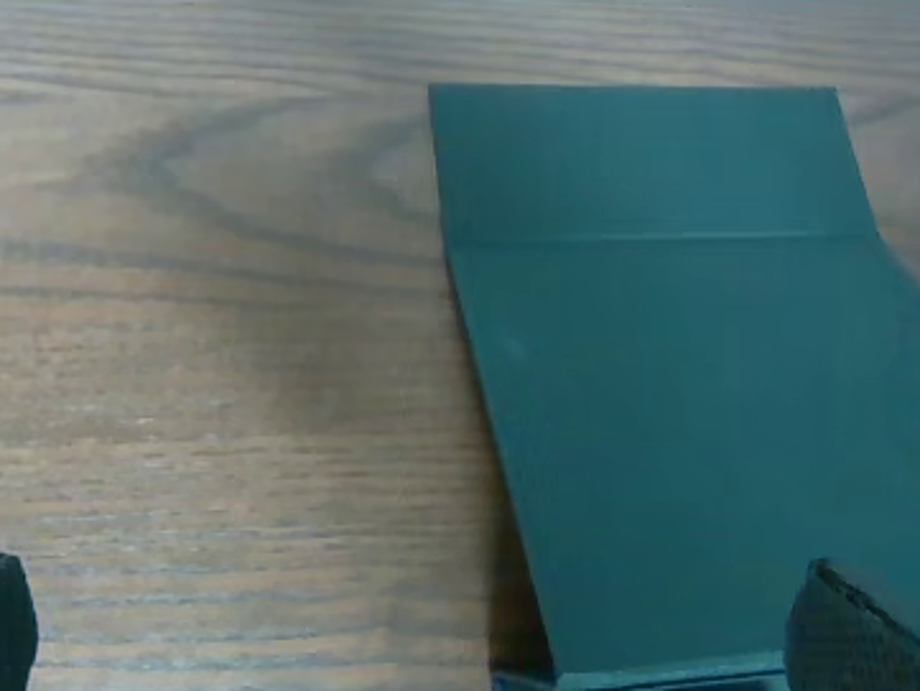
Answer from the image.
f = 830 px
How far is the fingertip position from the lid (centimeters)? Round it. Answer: 23
